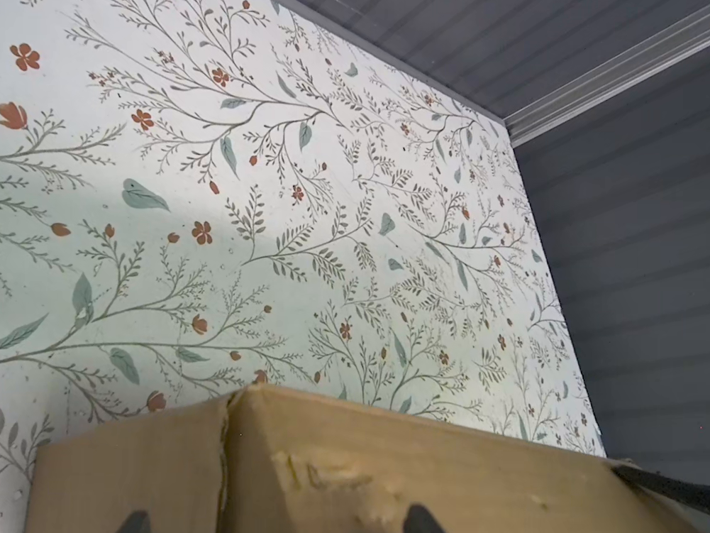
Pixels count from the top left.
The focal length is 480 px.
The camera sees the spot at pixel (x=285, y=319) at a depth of 348 mm.
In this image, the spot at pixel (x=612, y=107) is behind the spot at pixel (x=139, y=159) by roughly 523 mm.
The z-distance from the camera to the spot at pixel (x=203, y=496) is 106 mm.
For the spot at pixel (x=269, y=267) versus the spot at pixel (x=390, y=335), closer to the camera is the spot at pixel (x=269, y=267).
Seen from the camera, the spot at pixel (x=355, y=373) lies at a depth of 387 mm.
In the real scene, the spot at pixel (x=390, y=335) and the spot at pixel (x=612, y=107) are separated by 593 mm, point to point.
